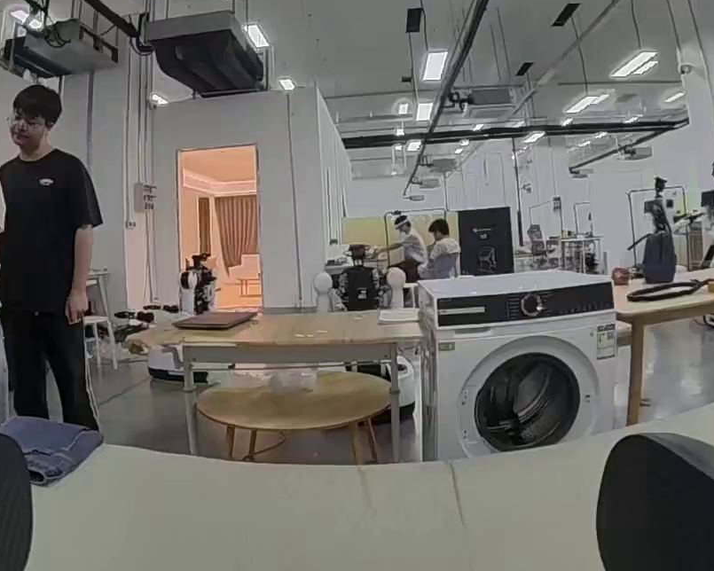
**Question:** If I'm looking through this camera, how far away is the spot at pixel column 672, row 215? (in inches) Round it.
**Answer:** It's roughly 241 inches from the lens.

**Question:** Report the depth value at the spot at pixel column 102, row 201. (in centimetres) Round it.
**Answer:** 576 centimetres.

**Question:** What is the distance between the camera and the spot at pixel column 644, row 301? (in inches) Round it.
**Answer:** Maybe 64 inches.

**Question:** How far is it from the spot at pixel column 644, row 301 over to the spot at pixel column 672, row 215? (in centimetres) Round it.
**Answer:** Just about 567 centimetres.

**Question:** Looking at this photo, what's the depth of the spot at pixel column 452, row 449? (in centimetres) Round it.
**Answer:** Maybe 156 centimetres.

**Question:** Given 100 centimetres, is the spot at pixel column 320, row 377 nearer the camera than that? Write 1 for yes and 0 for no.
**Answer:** 0

